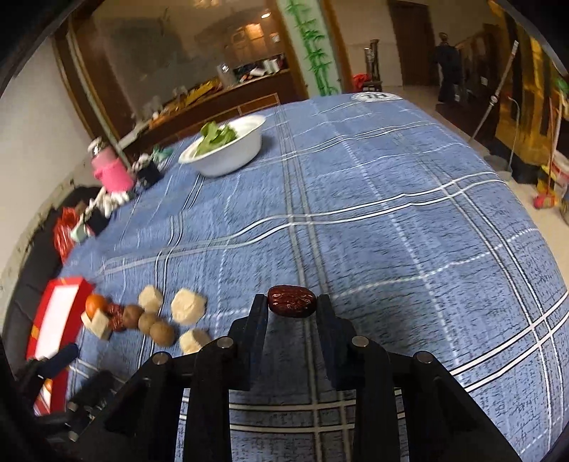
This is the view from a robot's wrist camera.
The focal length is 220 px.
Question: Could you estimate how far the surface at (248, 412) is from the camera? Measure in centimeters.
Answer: 10.3 centimeters

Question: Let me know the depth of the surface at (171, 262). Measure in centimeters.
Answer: 21.1 centimeters

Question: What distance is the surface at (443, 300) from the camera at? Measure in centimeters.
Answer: 11.4 centimeters

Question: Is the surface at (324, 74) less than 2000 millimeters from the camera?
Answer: yes

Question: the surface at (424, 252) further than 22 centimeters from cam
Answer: no

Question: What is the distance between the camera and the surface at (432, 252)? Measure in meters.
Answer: 0.138 meters

